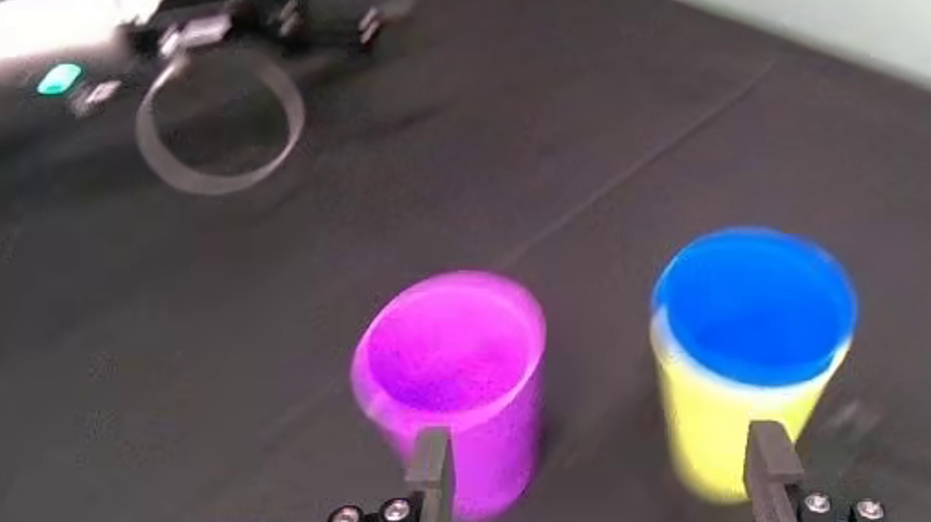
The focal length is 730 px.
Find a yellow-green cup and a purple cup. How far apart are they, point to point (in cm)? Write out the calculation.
Yellow-green cup: pixel (753, 324), depth ≈ 27.7 cm
Purple cup: pixel (449, 355), depth ≈ 29.5 cm
Difference across the image ≈ 12.0 cm
Depth difference = 29.5 - 27.7 = 1.8 cm
Distance = √(difference across the image² + depth difference²) = √(12.0² + 1.8²) = 12.1 cm
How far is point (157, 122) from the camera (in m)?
0.53
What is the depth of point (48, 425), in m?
0.34
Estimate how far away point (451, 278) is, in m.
0.39
